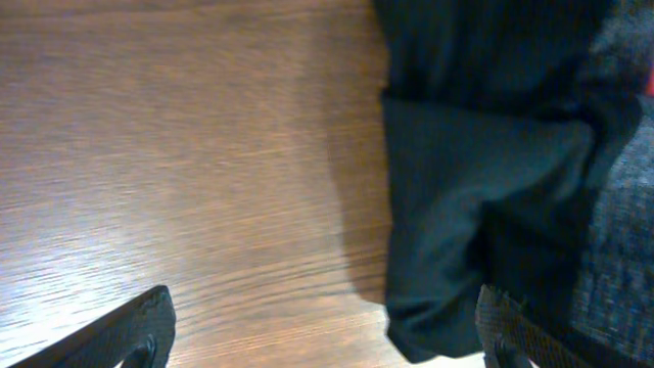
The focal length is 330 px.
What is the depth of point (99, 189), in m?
0.16
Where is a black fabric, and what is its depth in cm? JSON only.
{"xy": [509, 134], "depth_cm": 12.8}
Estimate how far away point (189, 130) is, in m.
0.16
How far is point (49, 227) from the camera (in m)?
0.16
